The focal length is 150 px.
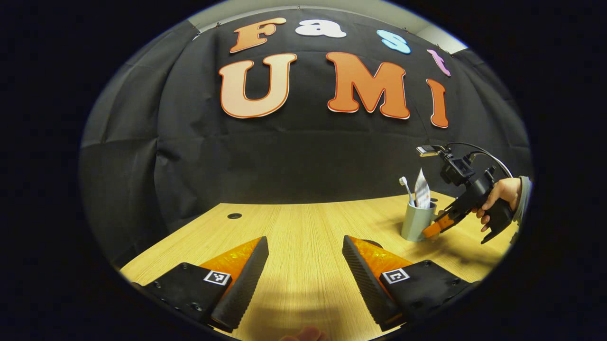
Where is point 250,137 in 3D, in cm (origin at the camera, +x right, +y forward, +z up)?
(-19.6, 49.7, 15.2)

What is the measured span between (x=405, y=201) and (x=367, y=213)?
243 mm

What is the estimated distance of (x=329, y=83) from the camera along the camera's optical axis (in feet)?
1.495

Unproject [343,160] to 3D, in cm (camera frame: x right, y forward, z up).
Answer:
(14.1, 55.4, 6.2)

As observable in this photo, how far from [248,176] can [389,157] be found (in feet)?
1.891

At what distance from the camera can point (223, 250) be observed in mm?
297

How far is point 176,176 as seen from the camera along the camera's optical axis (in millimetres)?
468

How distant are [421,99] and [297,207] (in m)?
0.823

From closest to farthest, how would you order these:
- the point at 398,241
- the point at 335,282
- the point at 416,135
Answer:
the point at 335,282 < the point at 398,241 < the point at 416,135

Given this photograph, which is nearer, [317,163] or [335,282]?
[335,282]

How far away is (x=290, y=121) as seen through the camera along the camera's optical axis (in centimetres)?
49.2

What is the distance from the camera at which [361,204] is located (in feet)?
1.949

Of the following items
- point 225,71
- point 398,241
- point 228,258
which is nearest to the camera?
point 228,258

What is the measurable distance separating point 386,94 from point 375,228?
0.580 m

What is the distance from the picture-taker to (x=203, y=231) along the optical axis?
0.368 m

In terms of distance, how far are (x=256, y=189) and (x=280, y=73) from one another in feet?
1.660

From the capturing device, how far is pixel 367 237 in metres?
0.377

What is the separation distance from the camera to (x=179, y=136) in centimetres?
43.6

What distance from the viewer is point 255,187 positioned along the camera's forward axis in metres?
0.559

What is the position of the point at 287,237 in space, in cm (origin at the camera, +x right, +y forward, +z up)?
(-5.2, 39.4, -20.3)

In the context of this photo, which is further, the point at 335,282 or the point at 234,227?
the point at 234,227

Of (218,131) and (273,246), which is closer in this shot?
(273,246)

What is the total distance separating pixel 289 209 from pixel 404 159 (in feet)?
1.846
